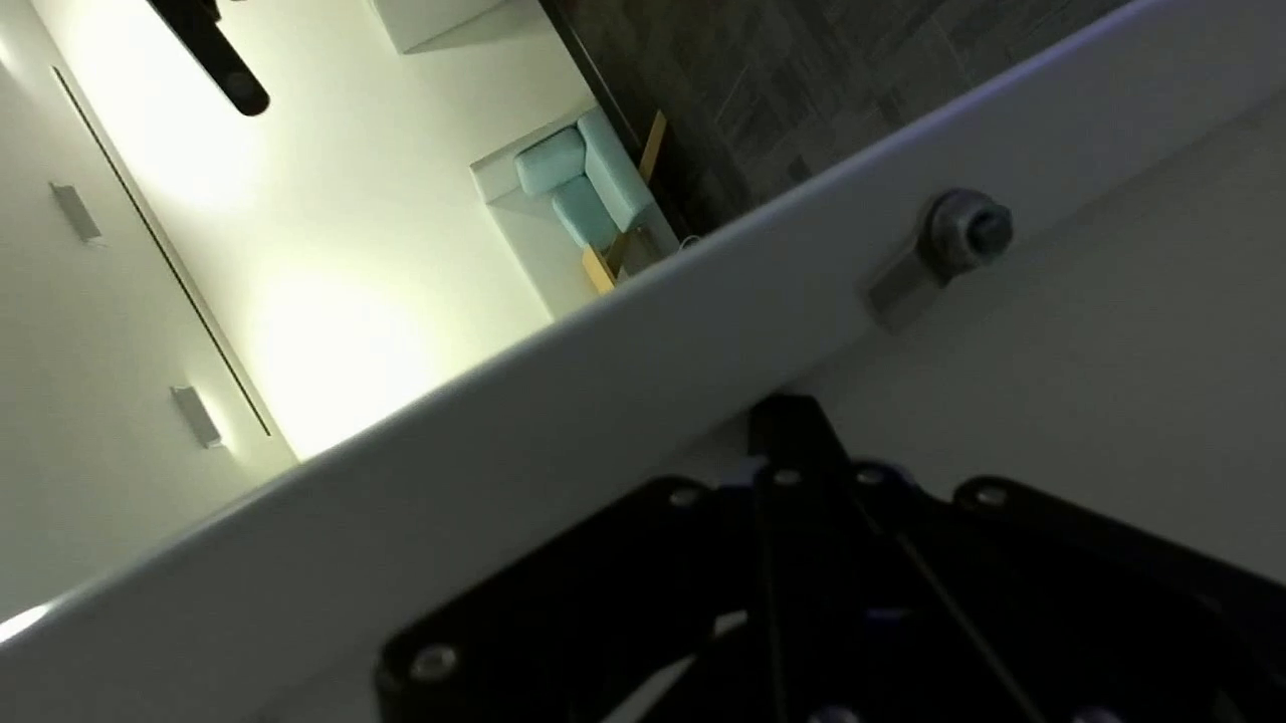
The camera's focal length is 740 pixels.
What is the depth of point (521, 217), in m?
3.531
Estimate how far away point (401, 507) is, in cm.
15.2
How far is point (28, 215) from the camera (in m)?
2.784
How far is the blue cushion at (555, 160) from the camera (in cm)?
337.1
